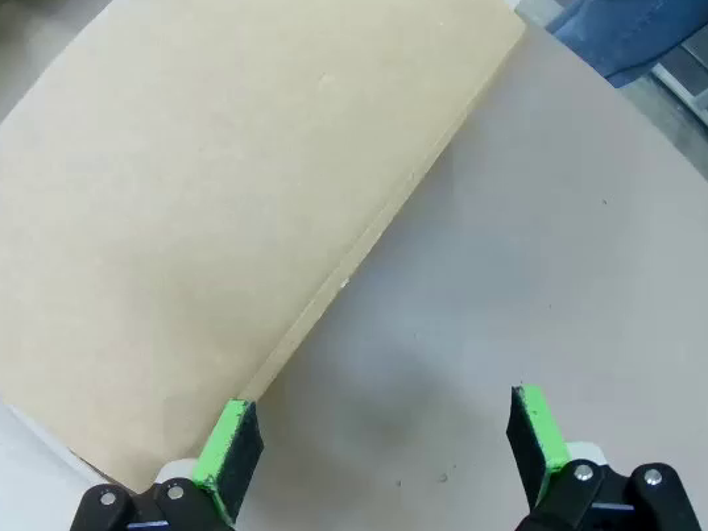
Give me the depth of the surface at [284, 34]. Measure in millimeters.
143 millimeters
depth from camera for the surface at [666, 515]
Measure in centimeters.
7.2 centimeters
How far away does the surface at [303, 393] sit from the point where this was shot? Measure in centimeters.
25.0 centimeters
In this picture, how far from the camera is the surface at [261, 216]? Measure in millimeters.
144 millimeters
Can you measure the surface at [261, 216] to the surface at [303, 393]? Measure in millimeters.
135 millimeters
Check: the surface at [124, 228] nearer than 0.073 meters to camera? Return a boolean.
false
